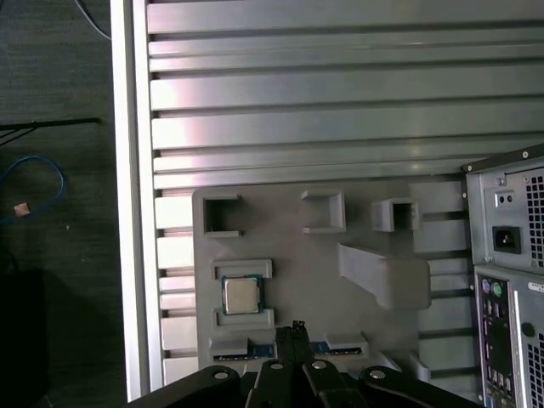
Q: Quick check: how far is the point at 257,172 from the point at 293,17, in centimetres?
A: Straight line: 16.7 cm.
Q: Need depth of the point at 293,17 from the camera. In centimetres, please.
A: Around 34.6 cm.
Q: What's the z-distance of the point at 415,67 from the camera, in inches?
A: Estimated at 13.7 in.
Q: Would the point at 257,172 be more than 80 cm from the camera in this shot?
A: no
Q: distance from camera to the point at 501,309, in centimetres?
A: Somewhere near 29.9 cm.
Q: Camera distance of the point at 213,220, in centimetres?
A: 32.0 cm, roughly.
